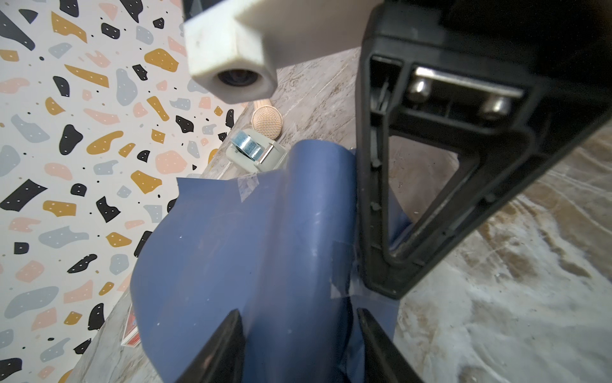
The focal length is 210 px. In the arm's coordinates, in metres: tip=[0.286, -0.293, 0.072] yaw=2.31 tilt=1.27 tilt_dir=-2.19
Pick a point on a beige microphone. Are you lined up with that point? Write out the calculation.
Beige microphone: at (266, 120)
Going straight down, the gripper lands at: (300, 326)
Offset right in the picture ~ -0.075 m
Offset up in the picture ~ 0.282 m
Picture right, in the arm's axes = (cos(yaw), sin(yaw)) = (cos(2.31), sin(2.31)) = (-0.674, 0.739)
Picture up, in the arm's axes = (-sin(yaw), cos(yaw)) = (-0.739, -0.674)
Move = offset right * picture right + offset up * picture up = -0.075 * (-0.674, 0.739) + 0.282 * (-0.739, -0.674) = (-0.158, -0.245) m
Target = tip + move = (0.286, -0.293) + (-0.158, -0.245) = (0.128, -0.538) m
Length of the move = sqrt((-0.158)**2 + (-0.245)**2) = 0.292 m
Lined up (within 0.02 m)? 0.292 >= 0.02, so no
